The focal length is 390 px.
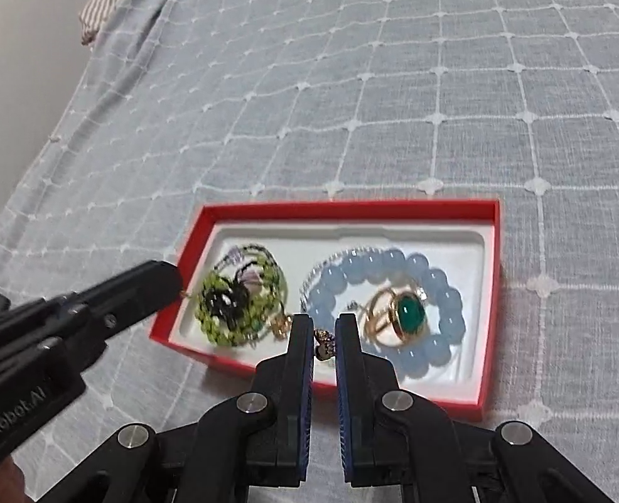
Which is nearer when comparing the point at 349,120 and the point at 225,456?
the point at 225,456

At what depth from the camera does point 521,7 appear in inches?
13.01

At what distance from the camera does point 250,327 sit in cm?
20.5

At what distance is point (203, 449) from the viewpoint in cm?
6.5

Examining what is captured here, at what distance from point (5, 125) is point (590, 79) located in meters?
1.87

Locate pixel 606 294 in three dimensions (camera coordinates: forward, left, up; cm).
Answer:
(16.0, -15.7, -2.6)

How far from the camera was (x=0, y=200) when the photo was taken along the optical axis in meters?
1.24

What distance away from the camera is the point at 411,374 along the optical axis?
0.518ft

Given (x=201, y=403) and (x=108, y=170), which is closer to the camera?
(x=201, y=403)

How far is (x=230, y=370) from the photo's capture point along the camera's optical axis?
0.733ft

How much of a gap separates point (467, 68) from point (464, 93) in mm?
41

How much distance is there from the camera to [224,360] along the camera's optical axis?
0.18m

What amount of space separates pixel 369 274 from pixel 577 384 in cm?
12.1

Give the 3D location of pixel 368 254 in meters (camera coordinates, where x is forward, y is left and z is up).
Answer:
(0.188, -0.029, -0.002)

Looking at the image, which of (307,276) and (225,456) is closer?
(225,456)

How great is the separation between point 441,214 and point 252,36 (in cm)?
53.1

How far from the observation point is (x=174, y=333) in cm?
21.8

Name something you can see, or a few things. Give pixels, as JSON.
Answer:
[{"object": "tiny dark stud", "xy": [323, 344]}]
